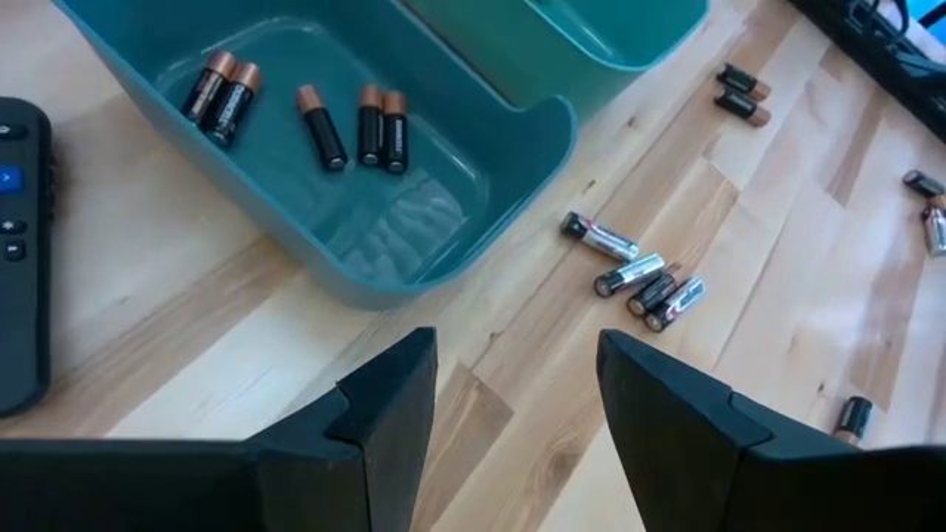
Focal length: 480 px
1. Please give the horizontal and the vertical move that line up the jaws with the blue button seen at (11, 176).
A) 20.3 centimeters to the left, then 2.5 centimeters down
B) 20.3 centimeters to the right, then 2.5 centimeters up
C) 20.3 centimeters to the left, then 2.5 centimeters up
D) 20.3 centimeters to the right, then 2.5 centimeters down
C
2. Does the ray from the fingers go within 4 centimeters of the teal bin seen at (386, 231)?
A) Yes
B) No
B
3. Find: distance between gripper tips and the silver-and-black battery seen at (688, 294).
A) 66.4 centimeters
B) 39.0 centimeters
C) 13.5 centimeters
D) 22.9 centimeters
D
4. The silvery-grey battery seen at (645, 268) is to the right of the end effector, true?
A) Yes
B) No
A
5. How far forward must the end effector still travel before its fingertips draw level with the silvery-grey battery seen at (645, 268)?
A) 40.7 centimeters
B) 18.5 centimeters
C) 89.6 centimeters
D) 196.9 centimeters
B
6. In gripper-forward terms, how far away is the teal bin seen at (386, 231) from the tips?
A) 8.1 centimeters
B) 15.7 centimeters
B
